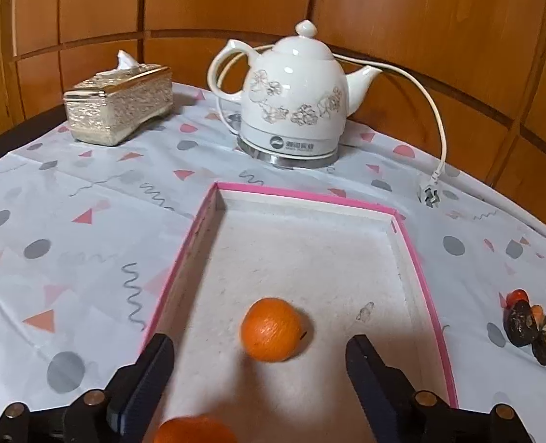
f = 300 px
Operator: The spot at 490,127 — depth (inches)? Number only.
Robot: 15.0
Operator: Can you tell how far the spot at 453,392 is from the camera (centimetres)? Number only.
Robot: 13.7
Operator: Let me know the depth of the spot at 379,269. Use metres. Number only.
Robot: 0.252
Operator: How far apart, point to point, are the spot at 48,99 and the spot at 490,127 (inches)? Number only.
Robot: 47.5
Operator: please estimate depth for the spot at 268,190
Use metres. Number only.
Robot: 0.285
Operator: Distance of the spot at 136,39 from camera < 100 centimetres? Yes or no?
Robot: Yes.
